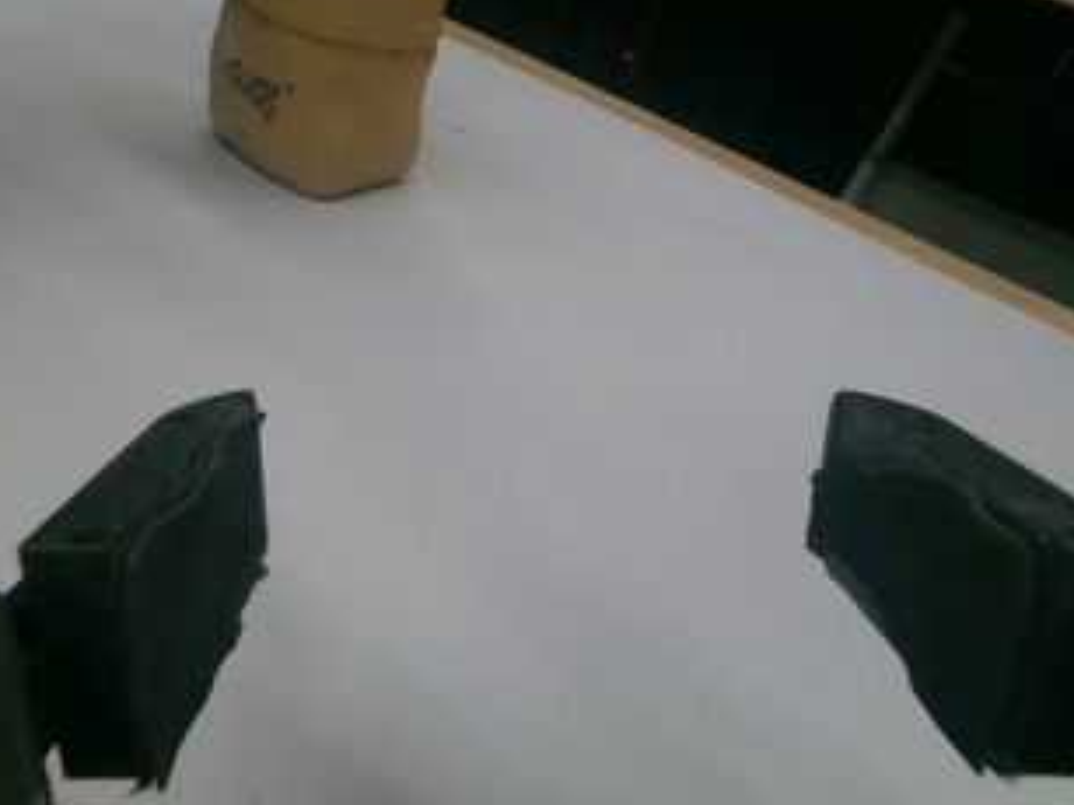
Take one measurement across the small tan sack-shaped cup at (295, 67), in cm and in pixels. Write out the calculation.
True size ~ 7.9 cm
Endpoints: (211, 51), (421, 91)
Apparent size = sqrt((421 - 211)**2 + (91 - 51)**2) = 214 px
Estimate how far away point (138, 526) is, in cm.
6.7
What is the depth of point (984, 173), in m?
1.464
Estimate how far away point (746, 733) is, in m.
0.157
